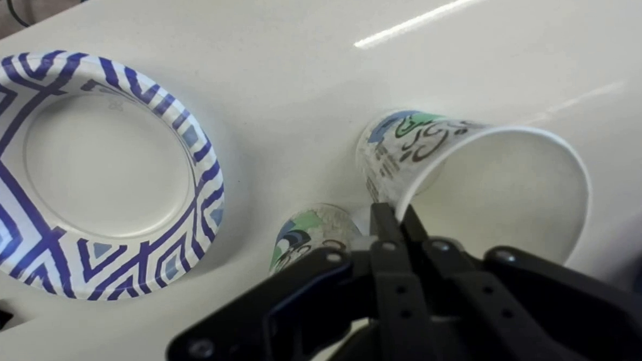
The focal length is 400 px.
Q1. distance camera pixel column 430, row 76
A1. 25.4 centimeters.

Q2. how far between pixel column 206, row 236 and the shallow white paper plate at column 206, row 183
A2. 3.5 centimeters.

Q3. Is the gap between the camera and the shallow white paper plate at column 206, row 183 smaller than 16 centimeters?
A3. Nope.

